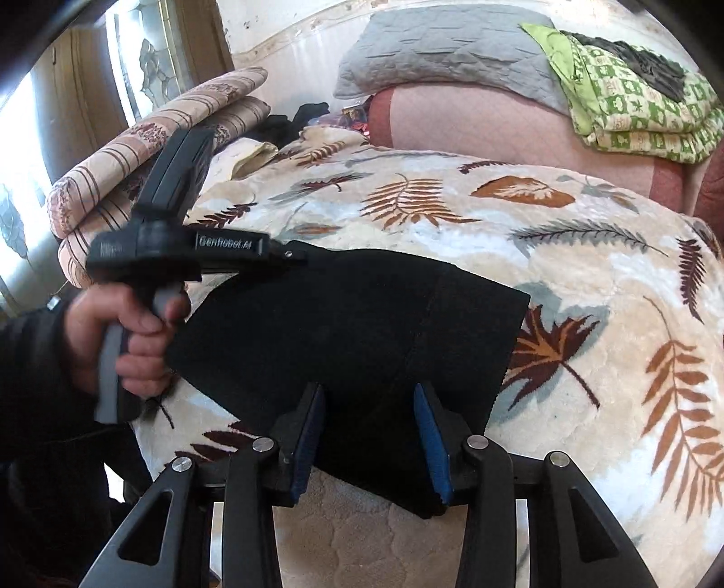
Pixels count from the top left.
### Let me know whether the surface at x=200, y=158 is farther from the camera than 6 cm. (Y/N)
Y

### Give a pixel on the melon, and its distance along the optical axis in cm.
I can't answer that: there isn't a melon in the photo.

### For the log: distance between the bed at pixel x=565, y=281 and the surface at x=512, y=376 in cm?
About 11.1 cm, straight-line.

